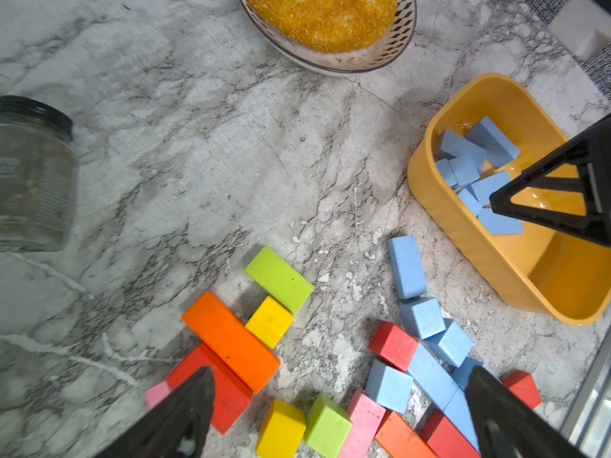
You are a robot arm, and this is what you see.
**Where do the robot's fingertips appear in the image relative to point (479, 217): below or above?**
The robot's fingertips appear below point (479, 217) in the image.

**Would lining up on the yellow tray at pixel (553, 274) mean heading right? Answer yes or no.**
Yes

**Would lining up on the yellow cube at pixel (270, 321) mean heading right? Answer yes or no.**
No

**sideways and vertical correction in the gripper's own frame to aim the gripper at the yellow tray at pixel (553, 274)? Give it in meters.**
The in-plane displacement from the gripper axis to the yellow tray at pixel (553, 274) amounts to 0.257 m to the right and 0.089 m down.

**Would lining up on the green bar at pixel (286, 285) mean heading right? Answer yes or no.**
No

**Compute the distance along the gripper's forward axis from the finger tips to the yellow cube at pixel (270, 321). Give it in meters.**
The approach depth from the fingertips to the yellow cube at pixel (270, 321) is about 0.094 m.

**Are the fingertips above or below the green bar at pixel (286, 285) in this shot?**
The fingertips appear below the green bar at pixel (286, 285) in the shot.

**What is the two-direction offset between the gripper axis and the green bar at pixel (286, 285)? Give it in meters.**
The alignment correction needed for the green bar at pixel (286, 285) in the gripper's own frame is 0.044 m to the left and 0.055 m down.

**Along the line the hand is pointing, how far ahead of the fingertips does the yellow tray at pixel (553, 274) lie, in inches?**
The approach-axis offset between the TCP and the yellow tray at pixel (553, 274) is 7.4 in.

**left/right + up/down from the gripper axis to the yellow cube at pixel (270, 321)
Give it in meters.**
Aligning the claw with the yellow cube at pixel (270, 321) in the end effector's frame takes 0.053 m to the left and 0.067 m down.

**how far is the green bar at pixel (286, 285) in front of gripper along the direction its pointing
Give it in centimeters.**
The forward distance from the fingertips along the gripper's axis to the green bar at pixel (286, 285) is 12.3 cm.

